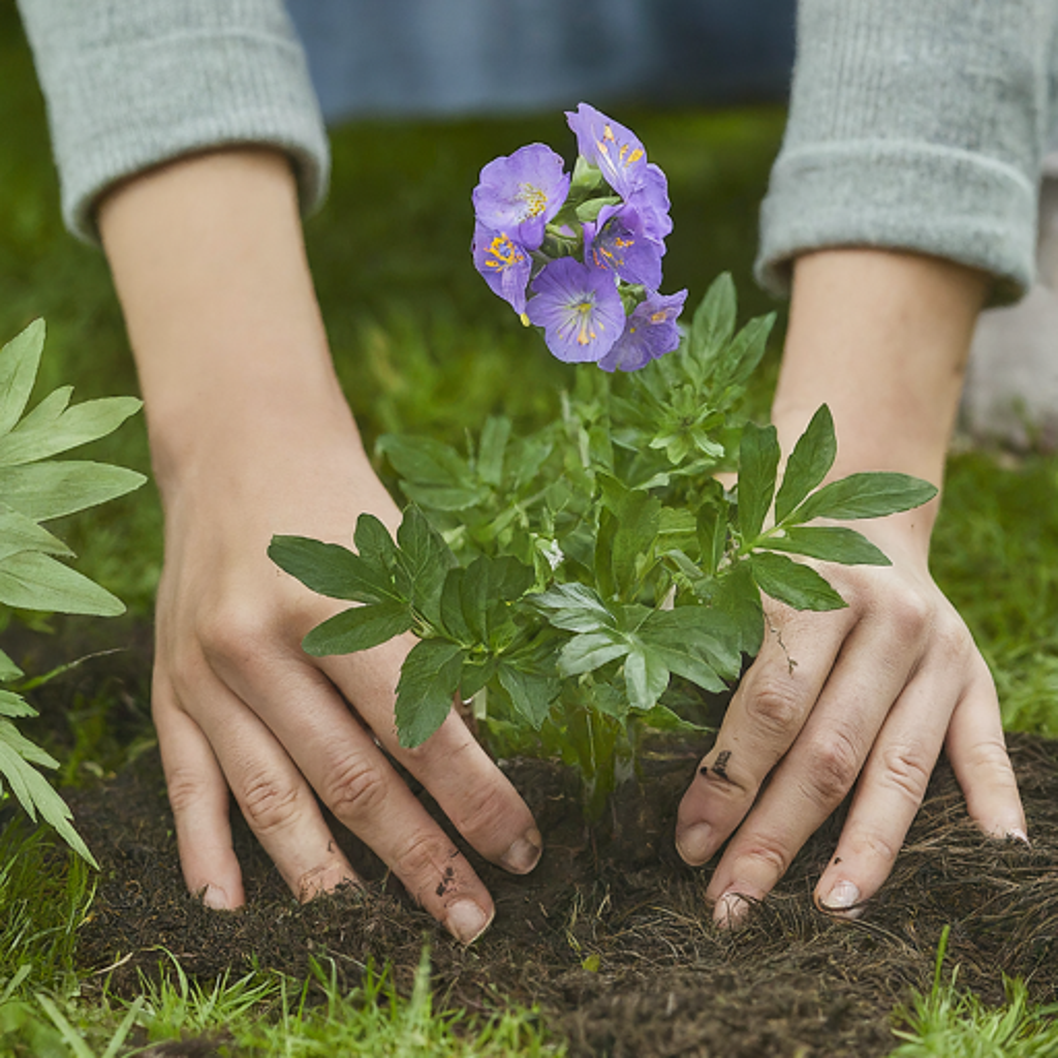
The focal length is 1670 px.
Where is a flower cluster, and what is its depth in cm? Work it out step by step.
Position in the image: (581, 244)
Opposite edges: (540, 143), (629, 370)
Size in pixels = √((629 - 540)² + (370 - 143)²) = 244 px
Physical size ≈ 6.8 cm
Depth = focal length · physical size / size in pixels = 1670 · 6.8 / 244 = 46.5 cm
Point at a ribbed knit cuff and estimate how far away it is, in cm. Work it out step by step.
Position in the image: (899, 209)
Opposite edges: (765, 201), (1034, 218)
Size in pixels = √((1034 - 765)² + (218 - 201)²) = 270 px
Physical size ≈ 10.8 cm
Depth = focal length · physical size / size in pixels = 1670 · 10.8 / 270 = 66.8 cm
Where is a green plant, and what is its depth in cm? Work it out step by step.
Position in the image: (598, 556)
Opposite edges: (306, 649), (920, 482)
Size in pixels = √((920 - 306)² + (649 - 482)²) = 636 px
Physical size ≈ 19.1 cm
Depth = focal length · physical size / size in pixels = 1670 · 19.1 / 636 = 50.2 cm
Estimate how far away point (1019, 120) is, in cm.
68.9
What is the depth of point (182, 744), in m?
0.59
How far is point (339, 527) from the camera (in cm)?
57.6
